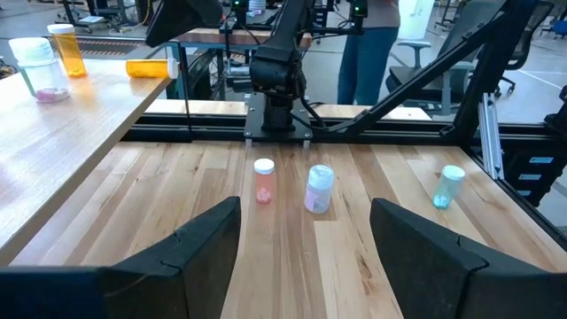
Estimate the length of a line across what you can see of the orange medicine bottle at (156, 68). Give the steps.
Real size ≈ 6.7 cm
Opposite edges: (127, 68), (178, 68)
Size in the image = 178 - 127 = 51 px
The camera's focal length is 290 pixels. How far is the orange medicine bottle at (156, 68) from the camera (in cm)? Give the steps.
Distance from the camera = focal length * real size / size in the image = 290 * 6.7 / 51 = 38.1 cm
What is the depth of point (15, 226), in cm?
16.8
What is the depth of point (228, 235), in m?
0.086
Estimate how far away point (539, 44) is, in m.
4.850
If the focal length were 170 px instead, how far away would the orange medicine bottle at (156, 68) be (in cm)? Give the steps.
Distance from the camera = focal length * real size / size in the image = 170 * 6.7 / 51 = 22.3 cm
